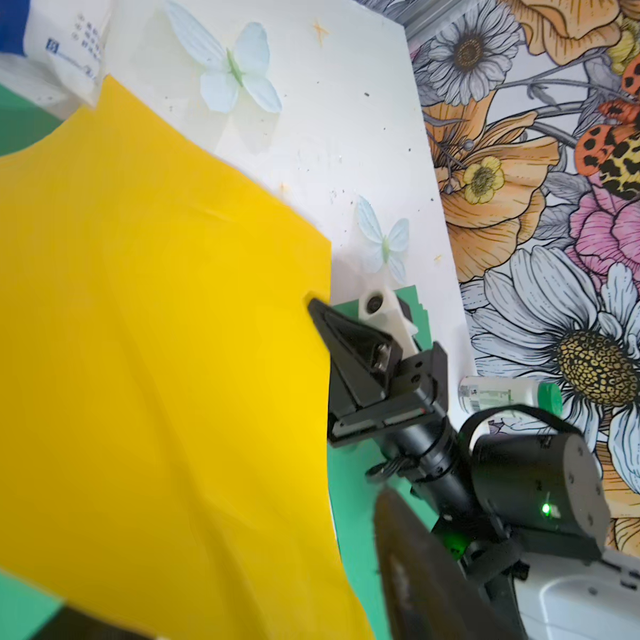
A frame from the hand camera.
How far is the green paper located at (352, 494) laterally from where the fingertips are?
70 millimetres to the right.
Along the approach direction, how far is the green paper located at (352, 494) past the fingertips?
Roughly 170 millimetres.
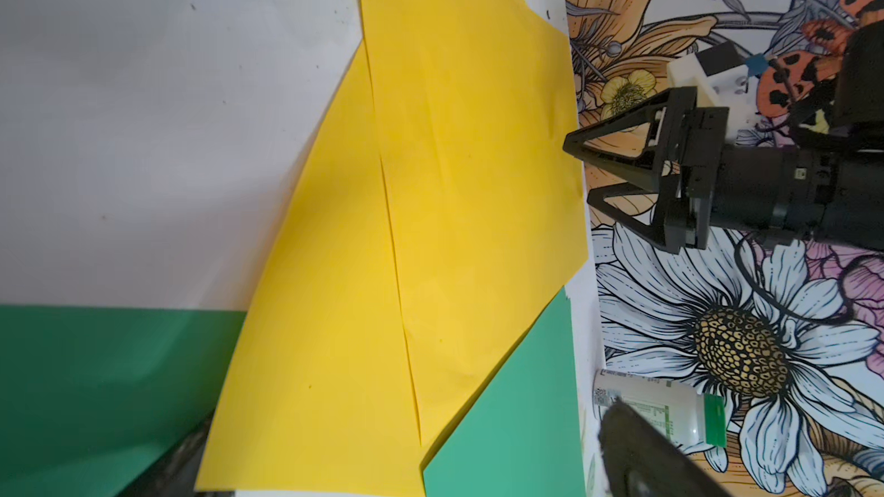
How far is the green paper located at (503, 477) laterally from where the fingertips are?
44 millimetres to the right.
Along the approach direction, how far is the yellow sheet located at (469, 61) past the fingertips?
Roughly 160 millimetres.
